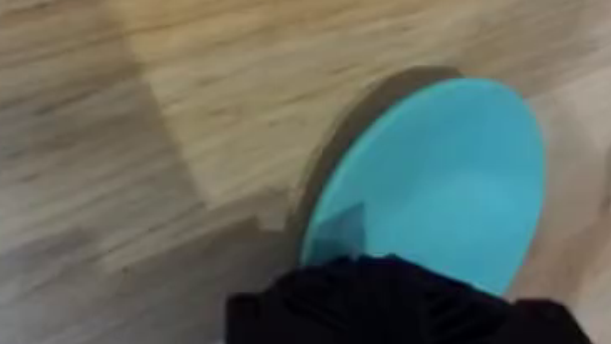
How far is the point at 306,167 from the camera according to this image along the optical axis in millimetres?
192

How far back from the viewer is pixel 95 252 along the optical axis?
0.146 m

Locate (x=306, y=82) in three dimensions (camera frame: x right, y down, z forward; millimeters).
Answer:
(0, -26, 182)

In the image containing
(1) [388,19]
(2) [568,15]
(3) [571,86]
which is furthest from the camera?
(3) [571,86]

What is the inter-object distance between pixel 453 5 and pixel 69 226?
5.89 inches

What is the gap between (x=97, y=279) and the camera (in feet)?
0.488

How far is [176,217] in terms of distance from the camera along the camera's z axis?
162mm

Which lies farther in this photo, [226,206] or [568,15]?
[568,15]

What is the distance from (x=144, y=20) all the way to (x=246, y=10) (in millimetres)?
30

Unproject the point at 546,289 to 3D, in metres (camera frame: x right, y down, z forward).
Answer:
(0.130, 0.065, 0.352)

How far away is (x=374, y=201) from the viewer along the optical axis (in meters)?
0.205

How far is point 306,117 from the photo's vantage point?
18.6cm

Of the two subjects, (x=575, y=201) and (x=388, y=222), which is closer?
(x=388, y=222)

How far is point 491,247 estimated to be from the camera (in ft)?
0.787

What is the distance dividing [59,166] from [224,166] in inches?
1.91

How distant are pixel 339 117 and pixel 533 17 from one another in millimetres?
107

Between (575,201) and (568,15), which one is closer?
(568,15)

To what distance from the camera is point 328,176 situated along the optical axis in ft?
0.659

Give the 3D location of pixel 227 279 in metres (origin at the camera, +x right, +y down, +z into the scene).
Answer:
(-0.023, 0.033, 0.182)

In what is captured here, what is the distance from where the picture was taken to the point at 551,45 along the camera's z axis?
275mm

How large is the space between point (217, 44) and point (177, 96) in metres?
0.017

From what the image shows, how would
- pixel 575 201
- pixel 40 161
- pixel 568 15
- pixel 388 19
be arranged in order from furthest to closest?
pixel 575 201, pixel 568 15, pixel 388 19, pixel 40 161

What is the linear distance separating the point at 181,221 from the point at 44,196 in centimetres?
4.0
